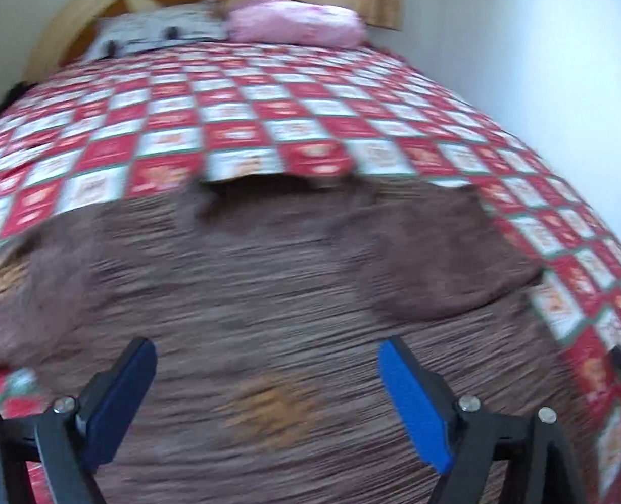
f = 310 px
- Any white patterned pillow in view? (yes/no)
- yes
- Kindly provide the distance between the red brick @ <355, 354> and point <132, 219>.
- not visible
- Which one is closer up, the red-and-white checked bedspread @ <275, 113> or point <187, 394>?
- point <187, 394>
